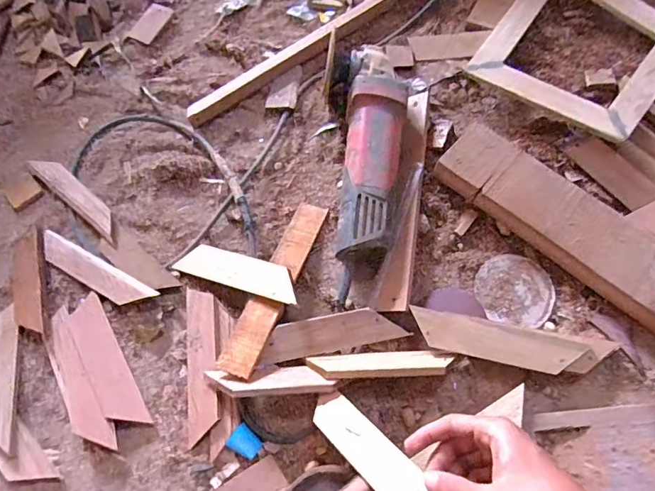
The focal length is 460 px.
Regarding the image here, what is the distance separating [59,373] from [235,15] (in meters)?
0.511

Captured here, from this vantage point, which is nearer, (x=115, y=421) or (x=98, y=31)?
(x=115, y=421)

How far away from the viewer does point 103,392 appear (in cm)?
47.5

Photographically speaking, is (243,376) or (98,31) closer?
(243,376)

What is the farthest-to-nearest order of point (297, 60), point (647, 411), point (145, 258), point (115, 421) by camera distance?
point (297, 60) → point (145, 258) → point (115, 421) → point (647, 411)

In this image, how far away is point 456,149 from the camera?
0.499 meters

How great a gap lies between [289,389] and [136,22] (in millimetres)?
547

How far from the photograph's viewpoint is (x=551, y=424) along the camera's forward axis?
1.396 feet

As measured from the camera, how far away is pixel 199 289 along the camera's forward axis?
51.1 centimetres

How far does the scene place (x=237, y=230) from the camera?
0.542 meters

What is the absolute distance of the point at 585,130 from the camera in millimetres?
504

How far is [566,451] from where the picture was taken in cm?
41.6

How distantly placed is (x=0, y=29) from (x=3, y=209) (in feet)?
0.905

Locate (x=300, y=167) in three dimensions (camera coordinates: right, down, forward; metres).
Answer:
(-0.032, -0.096, 0.563)

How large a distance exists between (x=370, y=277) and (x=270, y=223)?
0.136 m

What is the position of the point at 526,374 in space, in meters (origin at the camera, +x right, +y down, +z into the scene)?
(0.201, 0.131, 0.455)

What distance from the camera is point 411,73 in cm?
60.5

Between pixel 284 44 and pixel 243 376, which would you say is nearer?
pixel 243 376

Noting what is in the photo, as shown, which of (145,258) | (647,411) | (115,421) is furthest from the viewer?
(145,258)

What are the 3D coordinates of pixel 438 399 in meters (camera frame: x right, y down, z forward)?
(0.110, 0.152, 0.451)

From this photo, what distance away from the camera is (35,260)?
538mm

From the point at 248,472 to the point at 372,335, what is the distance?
0.579ft

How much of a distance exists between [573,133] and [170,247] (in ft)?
1.579
